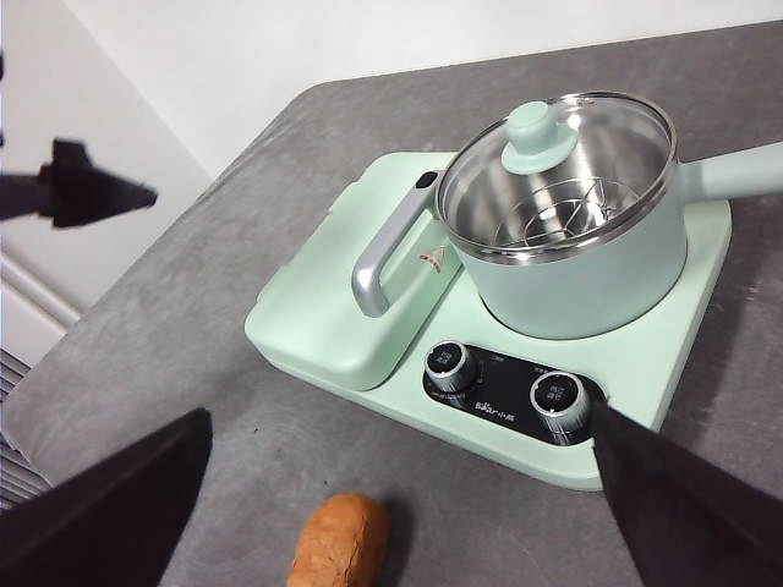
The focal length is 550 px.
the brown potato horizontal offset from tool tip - left 4.1 centimetres
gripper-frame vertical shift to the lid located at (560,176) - up 1.1 centimetres
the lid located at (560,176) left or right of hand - right
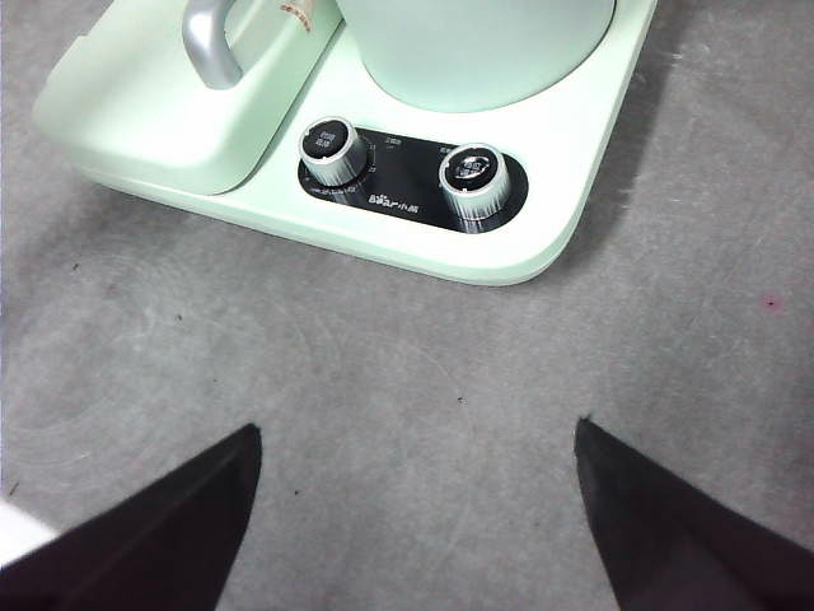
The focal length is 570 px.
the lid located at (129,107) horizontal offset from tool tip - left 17.4 centimetres
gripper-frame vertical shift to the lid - up 5.7 centimetres
